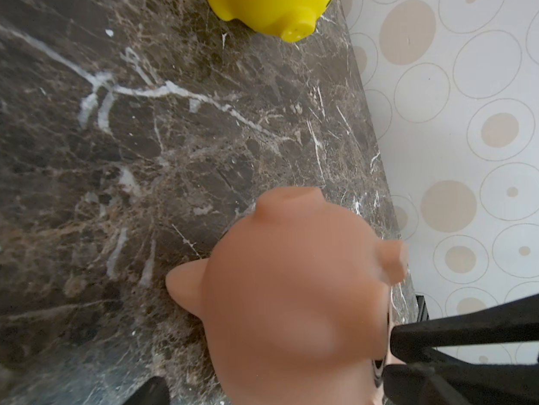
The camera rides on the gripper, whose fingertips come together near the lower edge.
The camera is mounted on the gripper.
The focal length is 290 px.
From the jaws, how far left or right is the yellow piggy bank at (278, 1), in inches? left: 0.4
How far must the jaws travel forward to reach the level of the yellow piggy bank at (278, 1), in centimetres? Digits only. 19.5
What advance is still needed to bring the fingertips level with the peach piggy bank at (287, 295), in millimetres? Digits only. 25
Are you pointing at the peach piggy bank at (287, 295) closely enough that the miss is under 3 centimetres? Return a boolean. True
